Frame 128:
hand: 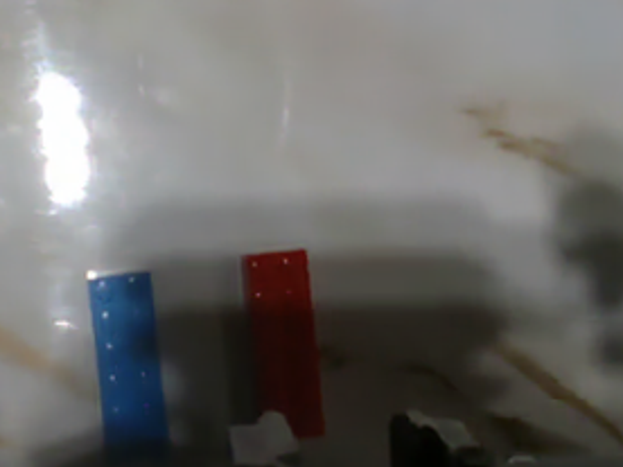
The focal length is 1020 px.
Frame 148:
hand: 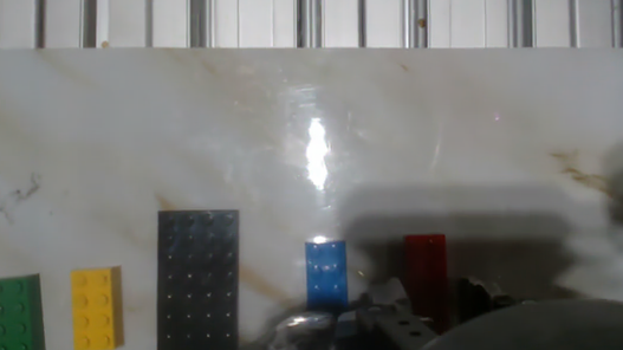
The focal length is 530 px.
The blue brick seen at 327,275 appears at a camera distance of 22cm.
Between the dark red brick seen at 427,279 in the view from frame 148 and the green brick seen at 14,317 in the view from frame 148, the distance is 16cm.
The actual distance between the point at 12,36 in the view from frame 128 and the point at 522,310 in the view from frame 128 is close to 15cm.
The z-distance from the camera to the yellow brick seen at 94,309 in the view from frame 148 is 22cm.
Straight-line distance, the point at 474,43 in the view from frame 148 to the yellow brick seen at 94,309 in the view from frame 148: 19cm.
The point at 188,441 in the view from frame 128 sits 27cm from the camera.
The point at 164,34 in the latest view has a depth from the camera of 23cm.
